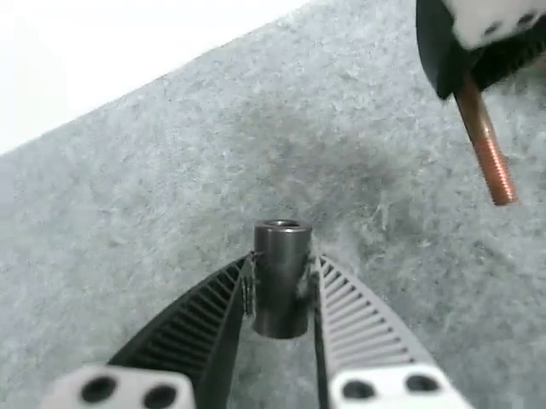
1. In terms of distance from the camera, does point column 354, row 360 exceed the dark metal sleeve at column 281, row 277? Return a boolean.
false
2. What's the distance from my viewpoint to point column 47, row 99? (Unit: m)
Point column 47, row 99 sits about 0.414m away.
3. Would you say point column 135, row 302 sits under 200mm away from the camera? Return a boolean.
false
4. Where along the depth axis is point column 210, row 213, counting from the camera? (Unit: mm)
Its depth is about 265mm.
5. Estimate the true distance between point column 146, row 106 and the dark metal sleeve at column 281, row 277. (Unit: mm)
Around 322mm, point to point.
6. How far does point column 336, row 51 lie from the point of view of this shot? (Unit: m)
It's about 0.335m away.
